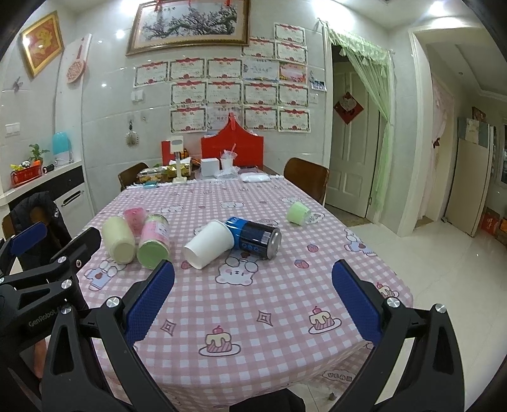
Question: When the wrist drifts right in the image from above the white paper cup at x=215, y=239, is it going toward or away from the pink cup at x=134, y=216?
(a) toward
(b) away from
Answer: b

Question: Which direction, right or left, is a sideways-moving arm going if it passes over the pink cup at x=134, y=216 before the small green cup at x=298, y=212?
(a) left
(b) right
Answer: b

Question: A mislabeled point sits on the small green cup at x=298, y=212 although it was supposed to mark the white paper cup at x=215, y=239. Is the mistake an offset to the right or left?
(a) left
(b) right
Answer: b

